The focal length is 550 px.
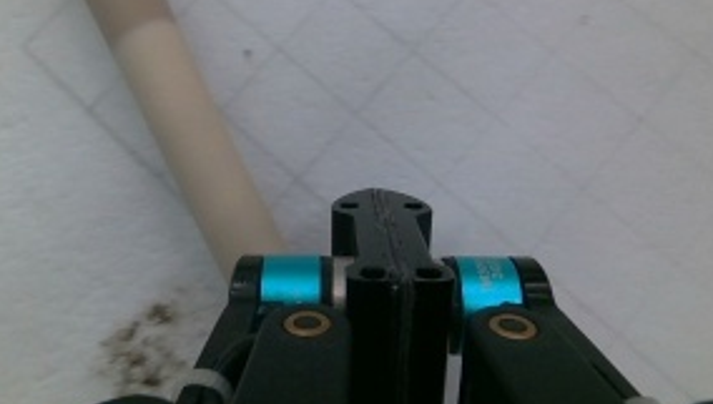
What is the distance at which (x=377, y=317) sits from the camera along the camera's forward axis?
7.4 centimetres

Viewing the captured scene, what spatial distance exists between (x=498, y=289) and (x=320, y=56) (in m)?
0.07

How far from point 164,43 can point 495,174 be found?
79mm

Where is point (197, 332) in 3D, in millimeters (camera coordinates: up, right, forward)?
(-28, -35, 116)

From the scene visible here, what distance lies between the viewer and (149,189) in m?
0.12

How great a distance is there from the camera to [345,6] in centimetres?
12.8

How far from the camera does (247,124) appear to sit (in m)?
0.12

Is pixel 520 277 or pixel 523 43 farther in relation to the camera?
pixel 523 43

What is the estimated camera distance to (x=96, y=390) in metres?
0.11

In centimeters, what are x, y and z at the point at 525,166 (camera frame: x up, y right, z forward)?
(0.8, 3.7, 12.1)

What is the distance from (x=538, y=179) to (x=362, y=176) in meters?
0.04

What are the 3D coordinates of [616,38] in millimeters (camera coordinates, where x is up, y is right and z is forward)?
(36, 58, 125)

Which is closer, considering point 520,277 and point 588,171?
point 520,277

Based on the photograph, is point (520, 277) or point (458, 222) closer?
point (520, 277)

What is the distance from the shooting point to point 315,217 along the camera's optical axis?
0.392 ft

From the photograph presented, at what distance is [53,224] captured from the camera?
0.12 m

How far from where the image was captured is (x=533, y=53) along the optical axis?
0.410 ft

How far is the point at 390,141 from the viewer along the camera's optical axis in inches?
4.81

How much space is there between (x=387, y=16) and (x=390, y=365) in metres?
0.08

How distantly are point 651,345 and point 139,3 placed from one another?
5.23 inches

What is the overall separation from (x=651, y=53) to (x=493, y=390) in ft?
0.32
